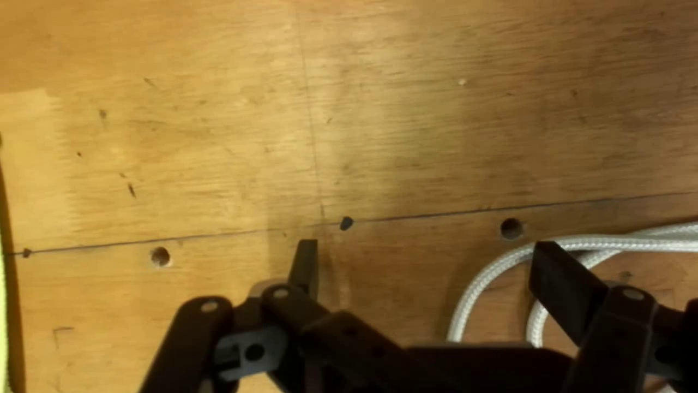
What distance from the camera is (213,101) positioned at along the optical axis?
7.00 inches

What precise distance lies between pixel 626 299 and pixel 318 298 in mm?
116

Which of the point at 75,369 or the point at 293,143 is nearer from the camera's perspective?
the point at 293,143

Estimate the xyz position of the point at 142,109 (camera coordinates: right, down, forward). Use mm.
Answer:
(-95, -41, 182)

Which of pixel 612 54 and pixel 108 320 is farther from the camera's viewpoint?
pixel 108 320

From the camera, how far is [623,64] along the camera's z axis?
0.16m

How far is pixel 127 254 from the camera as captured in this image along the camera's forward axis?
0.624 ft

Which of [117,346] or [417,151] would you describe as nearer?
[417,151]

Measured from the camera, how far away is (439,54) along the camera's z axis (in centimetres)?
16.5

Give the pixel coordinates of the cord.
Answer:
(643, 244)

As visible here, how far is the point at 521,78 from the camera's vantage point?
0.16 m

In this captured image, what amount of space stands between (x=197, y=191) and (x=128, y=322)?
0.07 metres

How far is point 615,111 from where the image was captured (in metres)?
0.16

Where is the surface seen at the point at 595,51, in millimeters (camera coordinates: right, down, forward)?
(96, -58, 158)

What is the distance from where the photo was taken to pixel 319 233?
0.18m

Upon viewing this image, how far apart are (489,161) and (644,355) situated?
0.10 m

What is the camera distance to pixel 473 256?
0.561 feet

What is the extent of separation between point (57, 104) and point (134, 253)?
0.08 metres
